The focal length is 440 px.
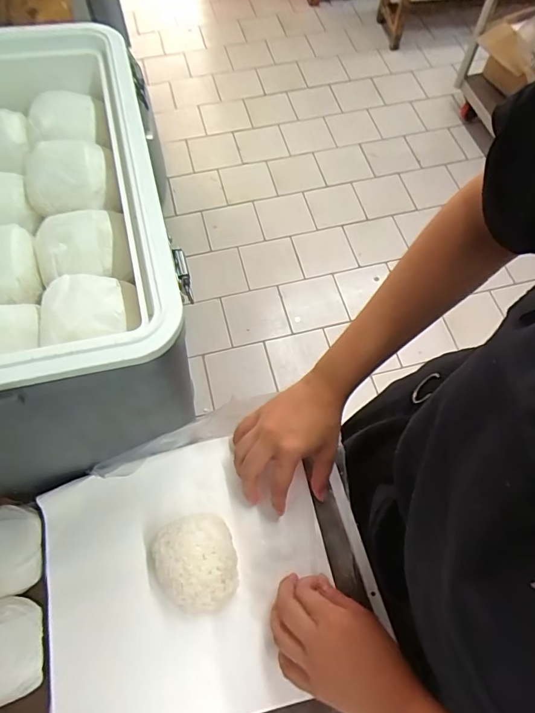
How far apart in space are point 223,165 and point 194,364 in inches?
37.75

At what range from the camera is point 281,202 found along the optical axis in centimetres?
176.3

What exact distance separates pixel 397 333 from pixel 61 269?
300 millimetres

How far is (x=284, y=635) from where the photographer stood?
0.378 meters

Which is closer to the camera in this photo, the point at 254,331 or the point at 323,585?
the point at 323,585

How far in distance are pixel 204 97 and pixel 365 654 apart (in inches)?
88.79

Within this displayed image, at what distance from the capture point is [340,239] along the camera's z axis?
67.24 inches

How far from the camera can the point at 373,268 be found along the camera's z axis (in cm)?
158.9

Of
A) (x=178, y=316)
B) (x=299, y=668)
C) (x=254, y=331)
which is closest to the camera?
(x=178, y=316)

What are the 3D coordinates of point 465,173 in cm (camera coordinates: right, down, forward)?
(82.1, -76.1, 183.3)

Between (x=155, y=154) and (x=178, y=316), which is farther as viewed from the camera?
(x=155, y=154)

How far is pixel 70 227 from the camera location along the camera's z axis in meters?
0.358

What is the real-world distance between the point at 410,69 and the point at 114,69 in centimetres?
226.7

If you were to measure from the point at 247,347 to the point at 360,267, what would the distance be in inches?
20.36

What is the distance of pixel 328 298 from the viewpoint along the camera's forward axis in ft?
5.074

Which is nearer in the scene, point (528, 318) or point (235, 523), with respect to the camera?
point (528, 318)

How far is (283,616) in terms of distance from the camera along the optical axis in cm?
38.2

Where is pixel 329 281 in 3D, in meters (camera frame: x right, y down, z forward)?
(0.223, -0.270, 1.588)

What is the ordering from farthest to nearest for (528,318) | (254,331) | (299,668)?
(254,331) > (299,668) > (528,318)

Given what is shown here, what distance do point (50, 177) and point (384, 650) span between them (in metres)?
0.467

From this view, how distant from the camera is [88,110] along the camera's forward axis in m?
0.432

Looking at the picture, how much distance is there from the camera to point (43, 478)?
17.67 inches

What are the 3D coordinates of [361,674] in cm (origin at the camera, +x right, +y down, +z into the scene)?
(7.2, 24.3, 33.7)
